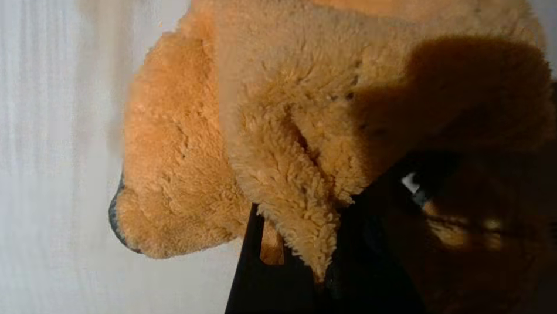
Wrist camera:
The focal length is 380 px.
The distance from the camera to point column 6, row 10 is 19 centimetres.
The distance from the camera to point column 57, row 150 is 19 centimetres.
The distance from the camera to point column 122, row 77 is 17 centimetres.
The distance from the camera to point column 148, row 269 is 18 centimetres.
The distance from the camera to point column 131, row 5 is 17 centimetres.
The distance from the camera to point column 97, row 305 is 19 centimetres.
